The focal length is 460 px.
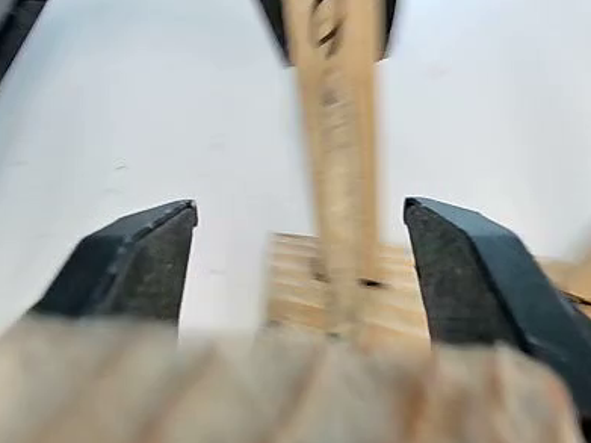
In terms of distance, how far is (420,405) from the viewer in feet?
0.182

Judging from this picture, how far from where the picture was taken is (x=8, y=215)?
0.321 metres

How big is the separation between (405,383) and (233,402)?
0.021m

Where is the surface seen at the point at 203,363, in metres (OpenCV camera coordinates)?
(-0.012, 0.019, 0.062)

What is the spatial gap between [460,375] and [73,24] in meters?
0.536

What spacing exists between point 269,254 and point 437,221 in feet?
0.757

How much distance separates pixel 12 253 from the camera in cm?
30.3

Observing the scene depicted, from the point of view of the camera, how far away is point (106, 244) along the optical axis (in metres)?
0.077

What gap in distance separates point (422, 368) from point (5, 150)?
392mm

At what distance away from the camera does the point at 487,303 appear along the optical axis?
0.224ft

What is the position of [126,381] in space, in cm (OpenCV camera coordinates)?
(-2.2, 2.0, 6.0)

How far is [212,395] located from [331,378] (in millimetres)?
15

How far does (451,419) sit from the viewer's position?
0.054 m

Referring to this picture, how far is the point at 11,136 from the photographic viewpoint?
0.367 m

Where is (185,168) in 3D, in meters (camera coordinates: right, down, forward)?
(-0.087, -0.042, 0.359)

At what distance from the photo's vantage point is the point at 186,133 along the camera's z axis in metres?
0.383

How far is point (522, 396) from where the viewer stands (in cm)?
5.5
